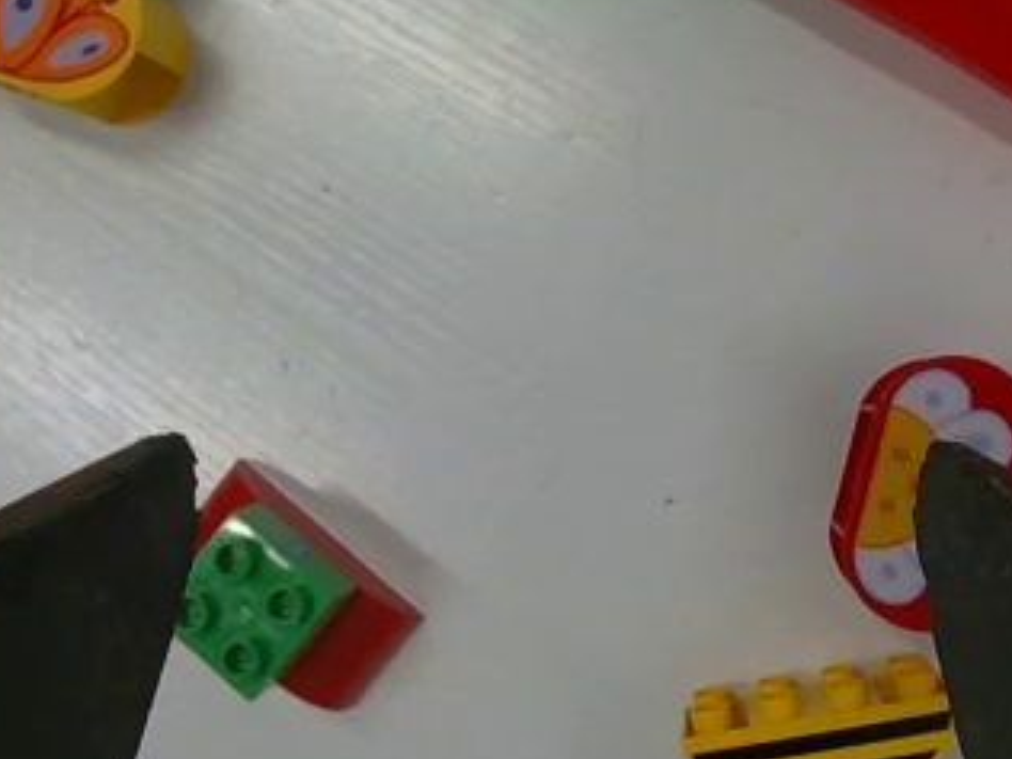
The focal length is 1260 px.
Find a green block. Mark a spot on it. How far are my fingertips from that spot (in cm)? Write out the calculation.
Where the fingertips would meet: pixel (550, 471), depth ≈ 14.9 cm
Green block: pixel (261, 590), depth ≈ 29.1 cm
Forward = object depth − fingertip depth = 29.1 − 14.9 = 14.2 cm
Right of the fingertips ≈ -7.2 cm
Down from the fingertips ≈ 4.6 cm
Total distance = √(forward² + right² + down²) = √(14.2² + (-7.2)² + 4.6²) = 16.6 cm
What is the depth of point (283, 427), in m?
0.331
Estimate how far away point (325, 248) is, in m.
0.333
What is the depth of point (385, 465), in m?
0.328
